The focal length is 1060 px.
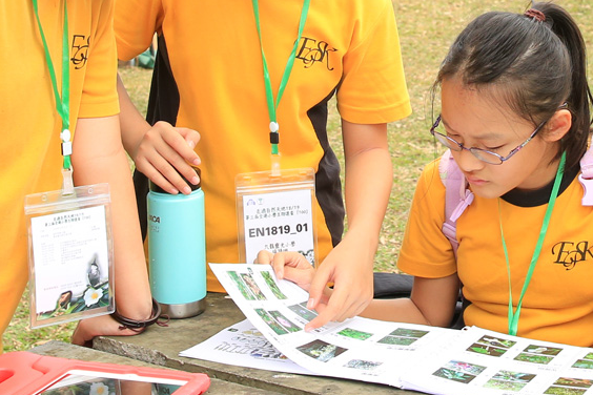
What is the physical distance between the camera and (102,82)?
75.2 inches

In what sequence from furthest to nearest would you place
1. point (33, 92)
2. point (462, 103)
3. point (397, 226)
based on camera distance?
point (397, 226) → point (462, 103) → point (33, 92)

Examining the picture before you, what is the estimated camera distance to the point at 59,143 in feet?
5.96

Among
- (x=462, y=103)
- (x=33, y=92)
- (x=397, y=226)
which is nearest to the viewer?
(x=33, y=92)

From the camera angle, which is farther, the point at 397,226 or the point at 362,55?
the point at 397,226

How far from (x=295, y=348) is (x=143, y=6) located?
2.65ft

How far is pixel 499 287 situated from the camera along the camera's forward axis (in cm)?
221

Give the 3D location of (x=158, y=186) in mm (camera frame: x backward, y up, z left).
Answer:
(-1994, 22, 256)

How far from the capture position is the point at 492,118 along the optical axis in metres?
2.01

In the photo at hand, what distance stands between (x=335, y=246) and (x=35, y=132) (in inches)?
25.7

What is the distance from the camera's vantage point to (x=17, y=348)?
3.74 m

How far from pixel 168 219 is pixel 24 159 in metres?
0.36

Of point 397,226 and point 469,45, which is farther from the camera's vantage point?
point 397,226

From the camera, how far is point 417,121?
21.8 feet

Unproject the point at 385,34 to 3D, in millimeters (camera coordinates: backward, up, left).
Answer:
(-2227, 347, -189)

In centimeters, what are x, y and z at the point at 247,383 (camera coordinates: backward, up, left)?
(-177, -30, 8)

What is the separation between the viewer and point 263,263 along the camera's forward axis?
2.07m

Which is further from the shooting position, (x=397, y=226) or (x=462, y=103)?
(x=397, y=226)

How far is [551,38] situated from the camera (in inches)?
82.3

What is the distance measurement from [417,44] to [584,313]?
7.10 meters

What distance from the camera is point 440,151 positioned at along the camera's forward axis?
5.89 meters

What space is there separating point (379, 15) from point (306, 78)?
0.21 m

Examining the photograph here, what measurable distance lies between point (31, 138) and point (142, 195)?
2.17 feet
